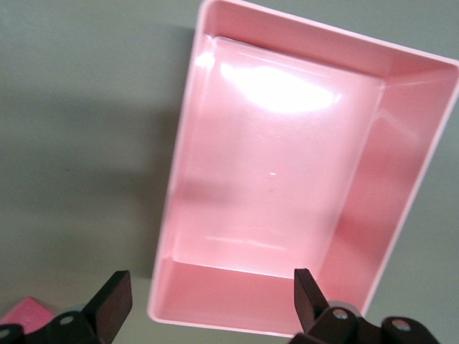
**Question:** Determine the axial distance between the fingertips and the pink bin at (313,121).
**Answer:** 197 mm more.

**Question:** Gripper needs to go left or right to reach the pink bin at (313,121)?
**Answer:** Pretty sure it's right.

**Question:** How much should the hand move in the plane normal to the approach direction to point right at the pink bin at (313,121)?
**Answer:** Move 116 mm right and 103 mm up.

